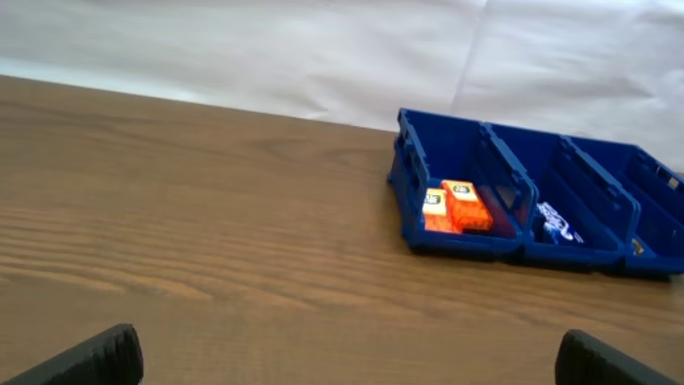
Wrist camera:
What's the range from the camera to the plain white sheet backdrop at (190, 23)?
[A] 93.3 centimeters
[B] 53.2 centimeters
B
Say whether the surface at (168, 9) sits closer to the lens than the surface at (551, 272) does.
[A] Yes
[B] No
B
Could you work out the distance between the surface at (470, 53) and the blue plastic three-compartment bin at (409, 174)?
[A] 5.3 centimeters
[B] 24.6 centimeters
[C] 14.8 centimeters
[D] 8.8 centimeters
B
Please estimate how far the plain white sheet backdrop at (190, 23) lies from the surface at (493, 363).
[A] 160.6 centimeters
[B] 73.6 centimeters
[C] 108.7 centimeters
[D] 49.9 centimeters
D
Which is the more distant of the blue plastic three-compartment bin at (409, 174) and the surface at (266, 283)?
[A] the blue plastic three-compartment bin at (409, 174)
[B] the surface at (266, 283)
A
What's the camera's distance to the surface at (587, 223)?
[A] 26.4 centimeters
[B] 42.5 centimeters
B
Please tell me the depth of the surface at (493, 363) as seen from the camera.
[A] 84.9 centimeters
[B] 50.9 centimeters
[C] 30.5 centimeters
C
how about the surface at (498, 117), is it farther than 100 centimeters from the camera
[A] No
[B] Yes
A
